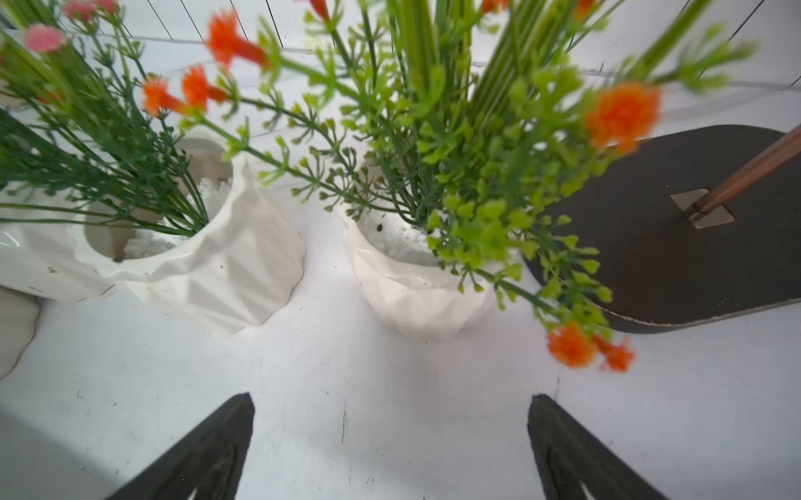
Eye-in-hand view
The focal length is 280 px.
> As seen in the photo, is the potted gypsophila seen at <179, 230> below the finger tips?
No
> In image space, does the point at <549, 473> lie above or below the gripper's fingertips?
Below
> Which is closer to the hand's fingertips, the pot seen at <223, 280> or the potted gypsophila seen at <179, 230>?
The pot
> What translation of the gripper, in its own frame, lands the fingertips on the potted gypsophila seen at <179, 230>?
Left: 10.7 cm / up: 3.3 cm / forward: 6.7 cm
